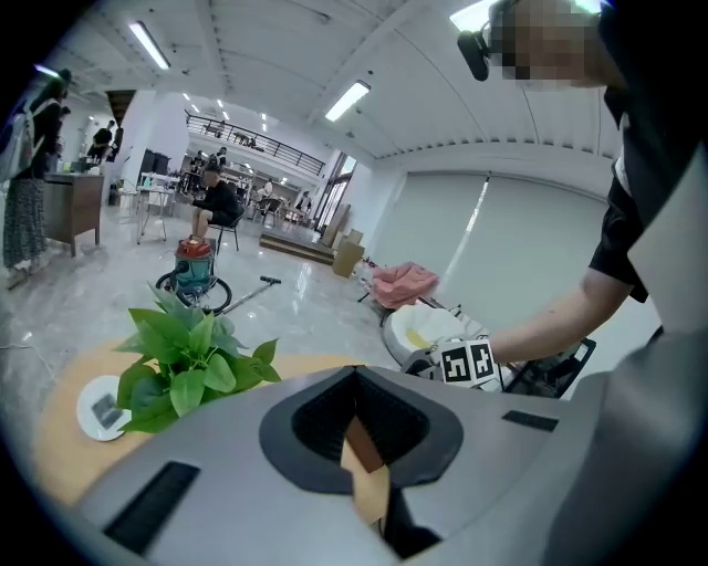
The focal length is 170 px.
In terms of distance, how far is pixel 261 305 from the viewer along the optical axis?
4.606 ft

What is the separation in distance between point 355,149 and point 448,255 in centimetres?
306.6

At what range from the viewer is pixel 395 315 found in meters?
1.750

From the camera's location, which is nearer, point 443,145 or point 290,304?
point 290,304

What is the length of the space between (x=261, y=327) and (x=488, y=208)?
2889 millimetres

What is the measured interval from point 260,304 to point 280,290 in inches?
16.20

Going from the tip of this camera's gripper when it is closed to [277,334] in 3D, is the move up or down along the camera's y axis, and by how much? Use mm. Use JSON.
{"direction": "down", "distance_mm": 322}

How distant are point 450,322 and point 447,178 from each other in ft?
7.558

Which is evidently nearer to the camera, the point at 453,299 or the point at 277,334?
the point at 277,334

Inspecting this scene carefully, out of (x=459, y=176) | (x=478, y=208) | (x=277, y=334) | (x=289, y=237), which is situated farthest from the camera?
(x=289, y=237)

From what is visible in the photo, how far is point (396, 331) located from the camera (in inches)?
62.23

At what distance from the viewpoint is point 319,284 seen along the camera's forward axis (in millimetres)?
2439

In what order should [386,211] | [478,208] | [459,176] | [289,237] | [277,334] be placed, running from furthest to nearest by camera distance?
[289,237], [386,211], [459,176], [478,208], [277,334]

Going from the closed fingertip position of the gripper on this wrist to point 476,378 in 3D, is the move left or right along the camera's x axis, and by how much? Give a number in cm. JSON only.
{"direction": "right", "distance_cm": 16.6}

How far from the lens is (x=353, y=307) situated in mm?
2205

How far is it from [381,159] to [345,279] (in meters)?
2.900

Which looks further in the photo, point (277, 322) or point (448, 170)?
point (448, 170)

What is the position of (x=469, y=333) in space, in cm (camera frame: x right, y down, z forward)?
(132.9, 54.4, 161.2)

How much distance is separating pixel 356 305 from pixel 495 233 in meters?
2.057

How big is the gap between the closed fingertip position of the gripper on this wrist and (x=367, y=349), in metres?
1.485

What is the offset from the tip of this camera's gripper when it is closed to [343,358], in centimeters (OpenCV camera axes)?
(-3.7, 22.8, 49.6)

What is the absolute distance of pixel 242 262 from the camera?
78.75 inches

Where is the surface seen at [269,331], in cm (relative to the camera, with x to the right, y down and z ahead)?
(-61.8, 35.1, 117.3)

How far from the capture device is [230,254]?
2026 millimetres

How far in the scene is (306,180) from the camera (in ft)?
18.463

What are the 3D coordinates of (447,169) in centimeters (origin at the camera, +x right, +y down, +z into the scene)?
(161.1, -193.1, 224.6)

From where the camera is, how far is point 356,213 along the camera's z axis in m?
4.002
